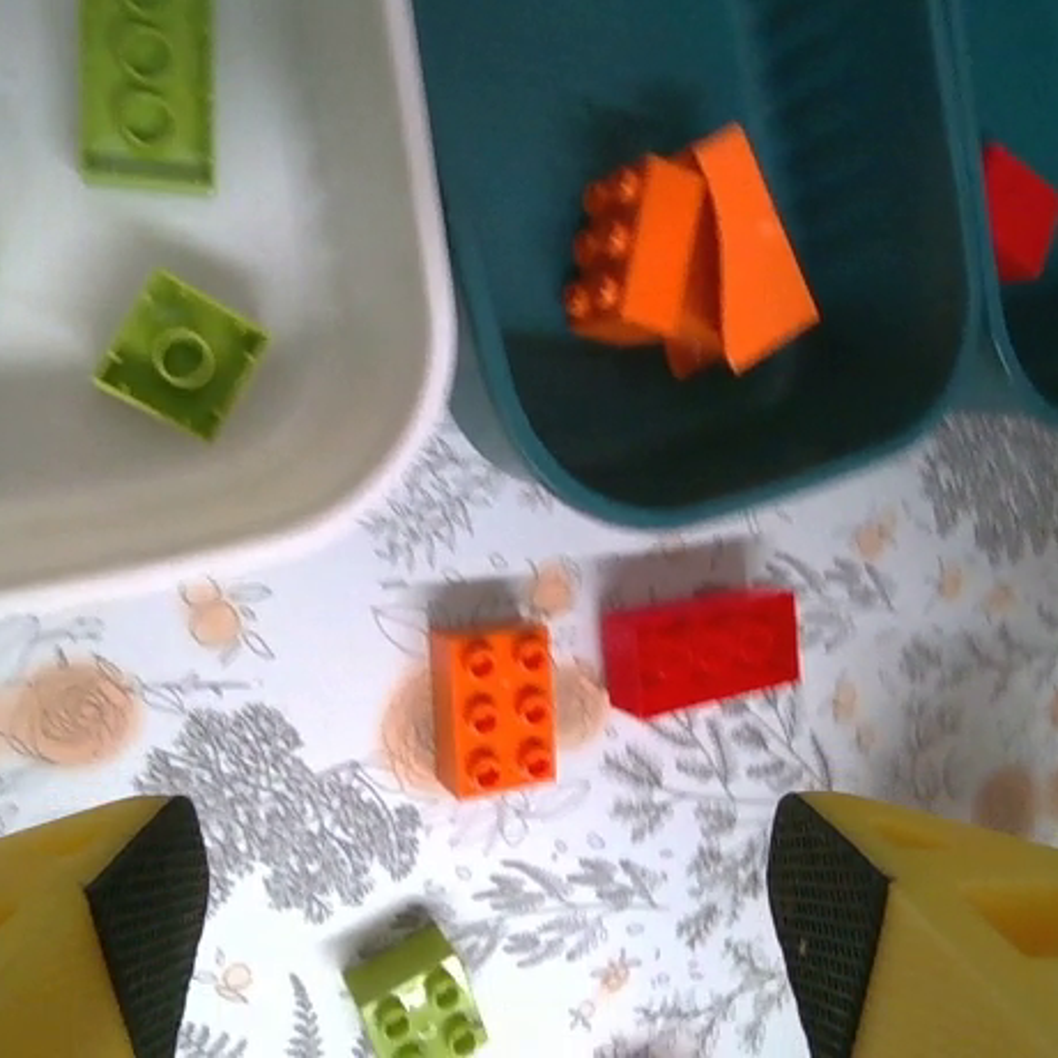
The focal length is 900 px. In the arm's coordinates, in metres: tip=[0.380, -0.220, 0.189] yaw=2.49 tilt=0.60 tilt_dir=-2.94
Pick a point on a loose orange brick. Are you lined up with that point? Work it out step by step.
Loose orange brick: at (495, 704)
Where the gripper would land if lowered vertically: (232, 627)
Error right in the picture: about 0.072 m
Error up in the picture: about -0.025 m
Picture right, in the arm's axes = (cos(yaw), sin(yaw)) = (cos(2.49), sin(2.49)) = (-0.795, 0.606)
Picture up, in the arm's axes = (-sin(yaw), cos(yaw)) = (-0.606, -0.795)
Move = error right * picture right + error up * picture up = 0.072 * (-0.795, 0.606) + (-0.025) * (-0.606, -0.795) = (-0.042, 0.064) m
Target = tip + move = (0.380, -0.220) + (-0.042, 0.064) = (0.338, -0.156) m
Distance to move = sqrt((-0.042)^2 + 0.064^2) = 0.077 m
Lined up (within 0.02 m)? 0.077 >= 0.02, so no
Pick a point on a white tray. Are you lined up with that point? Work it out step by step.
White tray: at (304, 185)
Where the gripper would land if lowered vertically: (232, 627)
Error right in the picture: about 0.019 m
Error up in the picture: about 0.120 m
Picture right, in the arm's axes = (cos(yaw), sin(yaw)) = (cos(2.49), sin(2.49)) = (-0.795, 0.606)
Picture up, in the arm's axes = (-sin(yaw), cos(yaw)) = (-0.606, -0.795)
Move = error right * picture right + error up * picture up = 0.019 * (-0.795, 0.606) + 0.120 * (-0.606, -0.795) = (-0.088, -0.084) m
Target = tip + move = (0.380, -0.220) + (-0.088, -0.084) = (0.292, -0.304) m
Distance to move = sqrt((-0.088)^2 + (-0.084)^2) = 0.122 m
Lined up (within 0.02 m)? 0.122 >= 0.02, so no
